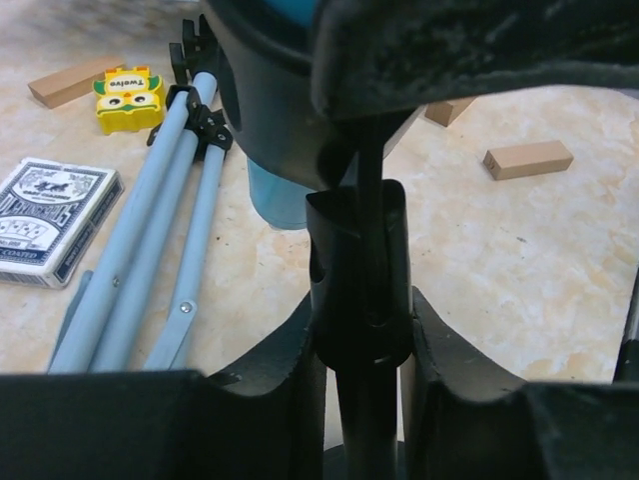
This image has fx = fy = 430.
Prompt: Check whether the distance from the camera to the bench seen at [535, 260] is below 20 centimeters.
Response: Nope

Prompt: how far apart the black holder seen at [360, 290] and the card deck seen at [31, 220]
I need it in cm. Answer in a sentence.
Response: Between the black holder seen at [360, 290] and the card deck seen at [31, 220], the distance is 27.3 centimeters.

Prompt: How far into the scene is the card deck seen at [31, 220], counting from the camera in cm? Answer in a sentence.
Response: From the viewpoint of this photo, the card deck seen at [31, 220] is 28.7 centimeters away.

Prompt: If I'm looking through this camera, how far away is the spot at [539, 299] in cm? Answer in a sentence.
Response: The photo places the spot at [539, 299] at a depth of 28.0 centimeters.

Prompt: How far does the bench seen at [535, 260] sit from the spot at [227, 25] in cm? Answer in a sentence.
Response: The bench seen at [535, 260] lies at a distance from the spot at [227, 25] of about 29.7 centimeters.

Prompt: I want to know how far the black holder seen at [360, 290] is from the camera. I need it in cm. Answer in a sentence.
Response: By my estimate, the black holder seen at [360, 290] is 9.0 centimeters from the camera.

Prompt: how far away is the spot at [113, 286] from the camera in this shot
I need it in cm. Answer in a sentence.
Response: The photo places the spot at [113, 286] at a depth of 22.0 centimeters.

